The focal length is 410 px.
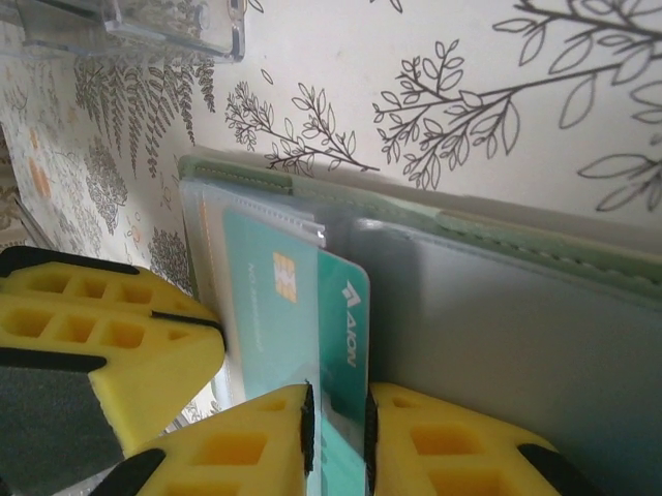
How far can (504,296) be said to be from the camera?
6.9 centimetres

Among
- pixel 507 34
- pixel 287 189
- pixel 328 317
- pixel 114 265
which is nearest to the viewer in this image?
pixel 507 34

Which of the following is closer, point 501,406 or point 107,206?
point 501,406

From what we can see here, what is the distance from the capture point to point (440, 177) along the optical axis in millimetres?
75

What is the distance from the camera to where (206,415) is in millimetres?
202

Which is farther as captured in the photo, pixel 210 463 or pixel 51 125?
pixel 51 125

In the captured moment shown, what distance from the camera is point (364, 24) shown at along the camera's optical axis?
3.09 inches

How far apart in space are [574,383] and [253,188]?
0.087 metres

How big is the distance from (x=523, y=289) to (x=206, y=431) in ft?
0.193

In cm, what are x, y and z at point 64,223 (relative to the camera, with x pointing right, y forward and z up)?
(-23.0, 34.1, 2.0)

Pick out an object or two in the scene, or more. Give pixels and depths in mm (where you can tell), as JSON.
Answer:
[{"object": "grey panel", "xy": [517, 351], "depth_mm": 70}, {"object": "teal card", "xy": [258, 310], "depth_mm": 110}, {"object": "clear plastic tray", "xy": [155, 26]}]

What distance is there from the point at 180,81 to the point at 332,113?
0.074 m

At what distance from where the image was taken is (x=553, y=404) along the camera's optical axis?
69mm

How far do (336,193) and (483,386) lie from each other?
51 mm

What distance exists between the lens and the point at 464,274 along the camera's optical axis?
0.073 meters

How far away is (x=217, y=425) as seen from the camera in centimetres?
7.1

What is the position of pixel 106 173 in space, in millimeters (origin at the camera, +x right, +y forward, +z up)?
(-126, 222, 41)

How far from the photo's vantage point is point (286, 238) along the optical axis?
3.52 inches
